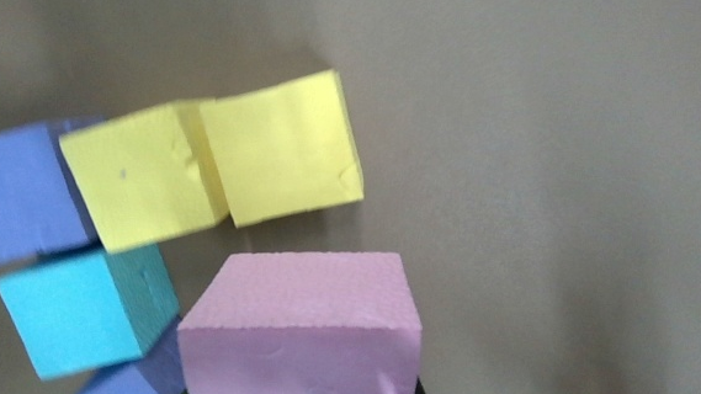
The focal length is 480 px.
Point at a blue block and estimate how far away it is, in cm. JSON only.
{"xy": [9, 179], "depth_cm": 22.8}
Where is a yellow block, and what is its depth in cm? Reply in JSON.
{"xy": [143, 169], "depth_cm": 21.8}
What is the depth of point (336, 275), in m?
0.147
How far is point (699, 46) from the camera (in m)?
0.251
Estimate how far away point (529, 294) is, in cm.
29.2
